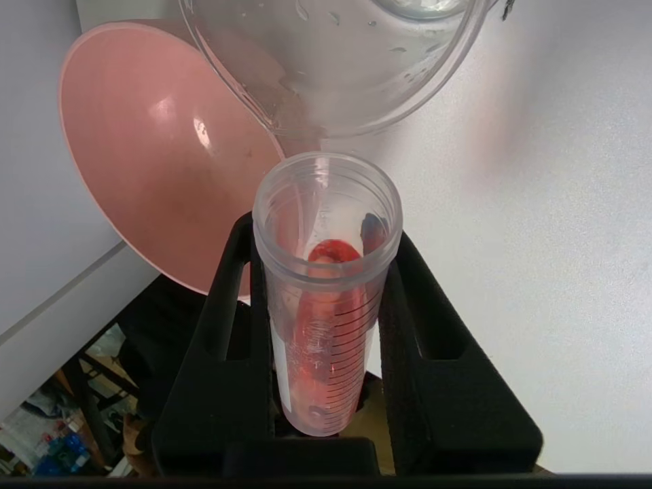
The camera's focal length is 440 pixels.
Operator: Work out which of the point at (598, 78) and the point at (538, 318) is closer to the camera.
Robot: The point at (598, 78), I think.
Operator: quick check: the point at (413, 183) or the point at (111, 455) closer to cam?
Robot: The point at (413, 183) sits closer.
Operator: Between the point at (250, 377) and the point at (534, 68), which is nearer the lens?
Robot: The point at (250, 377) is nearer the lens.
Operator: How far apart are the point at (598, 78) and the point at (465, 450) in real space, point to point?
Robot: The distance is about 17.3 cm.
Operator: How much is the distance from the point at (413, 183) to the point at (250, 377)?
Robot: I'd say 19.0 cm.
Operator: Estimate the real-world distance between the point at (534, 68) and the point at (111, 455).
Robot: ~144.0 cm
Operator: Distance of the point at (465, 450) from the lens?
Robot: The depth is 6.5 cm.
